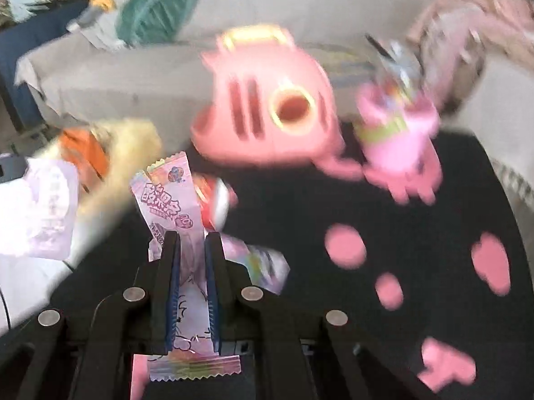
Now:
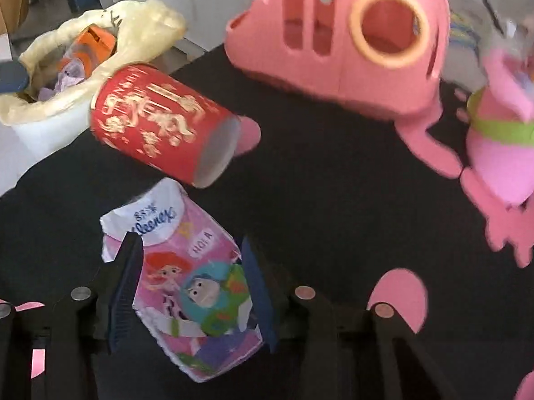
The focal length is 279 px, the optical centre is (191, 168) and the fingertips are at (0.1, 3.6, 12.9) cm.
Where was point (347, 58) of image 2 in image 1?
[274, 134]
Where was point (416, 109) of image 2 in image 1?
[322, 148]
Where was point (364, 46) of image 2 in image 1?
[281, 125]
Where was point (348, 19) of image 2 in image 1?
[269, 112]
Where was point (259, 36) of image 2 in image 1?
[219, 136]
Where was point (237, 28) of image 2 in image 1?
[203, 133]
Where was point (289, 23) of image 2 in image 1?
[236, 124]
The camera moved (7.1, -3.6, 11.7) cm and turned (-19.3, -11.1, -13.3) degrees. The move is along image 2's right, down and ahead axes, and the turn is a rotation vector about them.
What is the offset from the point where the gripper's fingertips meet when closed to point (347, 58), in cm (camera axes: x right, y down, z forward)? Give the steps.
Match in image 1: (274, 134)
Lens distortion: too large to triangulate
Depth ≈ 16.0 cm
Right of the camera ≈ 10.8 cm
Down from the camera ≈ -7.6 cm
Offset = (right, down, depth) - fingertips = (10.8, -7.6, 16.0) - (0.1, 3.6, 12.9) = (10.7, -11.2, 3.1) cm
Between the fingers? no
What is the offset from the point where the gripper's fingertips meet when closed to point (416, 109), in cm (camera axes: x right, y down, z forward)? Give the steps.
Match in image 1: (322, 148)
Lens distortion: too large to triangulate
Depth ≈ 16.0 cm
Right of the camera ≈ 17.4 cm
Down from the camera ≈ -4.6 cm
Offset = (right, down, depth) - fingertips = (17.4, -4.6, 16.0) - (0.1, 3.6, 12.9) = (17.3, -8.2, 3.1) cm
Between the fingers? no
